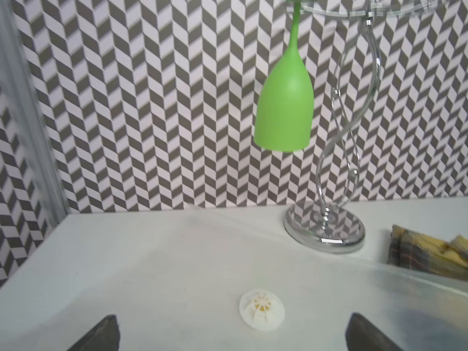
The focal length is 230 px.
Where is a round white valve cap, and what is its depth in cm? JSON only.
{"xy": [261, 307], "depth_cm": 28.0}
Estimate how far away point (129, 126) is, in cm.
43.1
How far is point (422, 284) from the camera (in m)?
0.313
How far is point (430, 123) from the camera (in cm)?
51.4
